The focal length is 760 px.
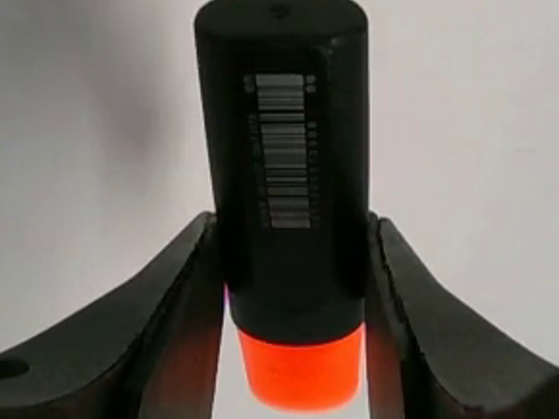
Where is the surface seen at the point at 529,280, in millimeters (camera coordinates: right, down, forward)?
(112, 32, 334)

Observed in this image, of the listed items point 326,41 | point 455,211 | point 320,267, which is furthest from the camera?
point 455,211

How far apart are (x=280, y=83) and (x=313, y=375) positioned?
0.064m

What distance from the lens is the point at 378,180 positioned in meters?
0.280

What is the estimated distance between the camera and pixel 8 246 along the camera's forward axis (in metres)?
0.254

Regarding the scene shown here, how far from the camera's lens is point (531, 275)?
332 mm

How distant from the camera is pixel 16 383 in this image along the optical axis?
7.3 cm

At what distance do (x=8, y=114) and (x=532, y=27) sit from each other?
17.8 centimetres

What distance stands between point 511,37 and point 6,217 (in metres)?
0.182

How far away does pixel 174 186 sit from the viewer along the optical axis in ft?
0.847

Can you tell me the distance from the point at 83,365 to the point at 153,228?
0.615ft

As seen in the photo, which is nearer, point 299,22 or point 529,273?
point 299,22

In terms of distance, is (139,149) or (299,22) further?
(139,149)

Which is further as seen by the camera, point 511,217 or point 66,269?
point 511,217

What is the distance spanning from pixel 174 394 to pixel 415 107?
19.8 cm

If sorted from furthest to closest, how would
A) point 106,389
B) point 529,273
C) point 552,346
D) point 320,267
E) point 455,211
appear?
point 552,346, point 529,273, point 455,211, point 320,267, point 106,389

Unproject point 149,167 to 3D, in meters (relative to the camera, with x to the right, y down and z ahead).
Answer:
(-0.042, -0.014, 0.251)

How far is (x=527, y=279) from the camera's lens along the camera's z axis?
0.333 metres

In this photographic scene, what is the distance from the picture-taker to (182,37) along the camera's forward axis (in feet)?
0.753

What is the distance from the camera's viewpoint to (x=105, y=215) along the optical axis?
25.7cm

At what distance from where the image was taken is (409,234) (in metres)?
0.299

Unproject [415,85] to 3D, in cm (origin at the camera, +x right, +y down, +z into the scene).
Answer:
(4.8, -4.3, 26.1)
